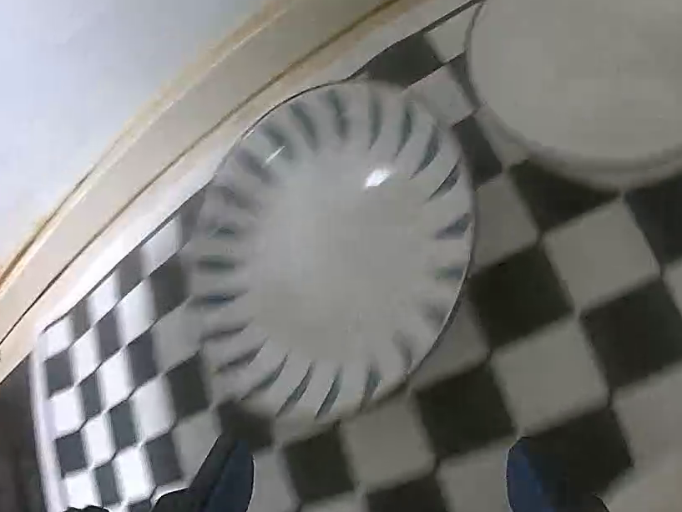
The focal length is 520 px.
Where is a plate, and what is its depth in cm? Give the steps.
Pixel: (328, 252)
Endpoints: (266, 415), (392, 88)
Size in pixels = sqrt((392 - 266)**2 + (415 - 88)**2) = 350 px
Actual size ~ 18.0 cm
Distance = focal length * actual size / size in pixels = 520 * 18.0 / 350 = 26.7 cm
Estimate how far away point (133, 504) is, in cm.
33.4
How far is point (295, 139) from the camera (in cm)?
27.0
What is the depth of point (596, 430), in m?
0.198
